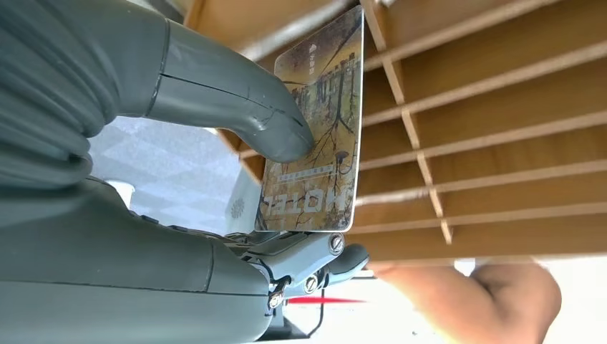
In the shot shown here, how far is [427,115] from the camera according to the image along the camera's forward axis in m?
0.15

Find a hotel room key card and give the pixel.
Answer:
[318, 137]
